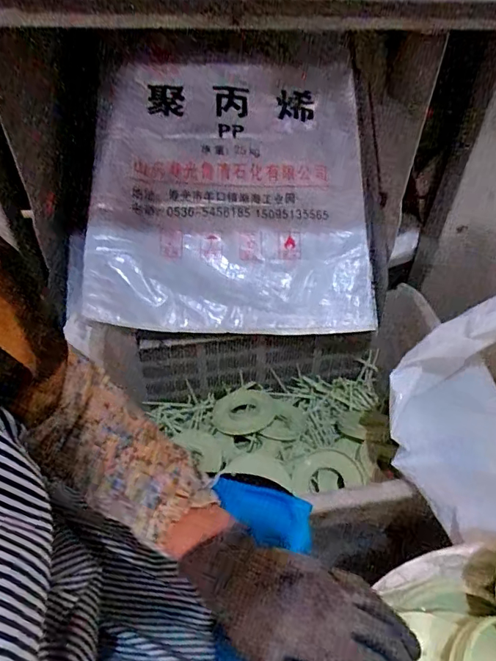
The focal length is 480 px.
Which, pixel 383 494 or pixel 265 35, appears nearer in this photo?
pixel 383 494

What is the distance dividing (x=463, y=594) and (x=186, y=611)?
25.0 cm

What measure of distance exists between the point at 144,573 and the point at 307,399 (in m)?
0.671

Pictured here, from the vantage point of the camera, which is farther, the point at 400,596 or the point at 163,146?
the point at 163,146

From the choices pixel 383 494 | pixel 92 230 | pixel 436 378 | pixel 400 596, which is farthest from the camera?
pixel 92 230

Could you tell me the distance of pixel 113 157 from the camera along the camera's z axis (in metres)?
1.002

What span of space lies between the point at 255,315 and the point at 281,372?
6.40 inches

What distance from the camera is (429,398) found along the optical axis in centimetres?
75.2

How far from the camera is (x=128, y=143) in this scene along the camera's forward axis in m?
1.017

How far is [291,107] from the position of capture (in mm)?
1029

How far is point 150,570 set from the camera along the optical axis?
1.470 feet

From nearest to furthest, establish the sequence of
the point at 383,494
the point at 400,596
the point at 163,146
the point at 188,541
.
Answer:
1. the point at 188,541
2. the point at 400,596
3. the point at 383,494
4. the point at 163,146

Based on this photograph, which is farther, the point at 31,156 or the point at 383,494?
the point at 31,156

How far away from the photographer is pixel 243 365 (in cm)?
102.0

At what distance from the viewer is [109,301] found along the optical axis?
2.912 feet

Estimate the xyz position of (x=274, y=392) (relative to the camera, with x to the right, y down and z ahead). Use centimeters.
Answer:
(5.9, 13.7, 105.1)

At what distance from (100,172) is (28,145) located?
24.1 cm

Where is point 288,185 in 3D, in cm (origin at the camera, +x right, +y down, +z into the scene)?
(8.5, -30.3, 100.3)

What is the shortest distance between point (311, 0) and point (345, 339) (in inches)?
25.80

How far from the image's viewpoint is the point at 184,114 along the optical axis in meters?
1.030

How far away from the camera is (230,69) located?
1008 millimetres

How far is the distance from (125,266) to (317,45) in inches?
22.77

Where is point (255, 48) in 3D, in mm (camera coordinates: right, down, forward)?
(17, -606, 1038)
